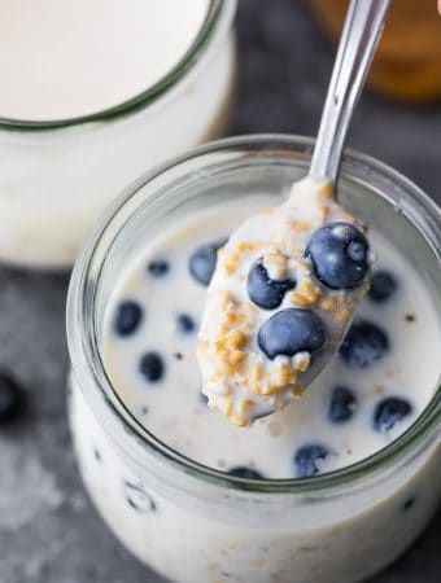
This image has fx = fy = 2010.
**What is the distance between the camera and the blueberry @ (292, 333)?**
15.6 inches

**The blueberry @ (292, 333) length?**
0.5 inches

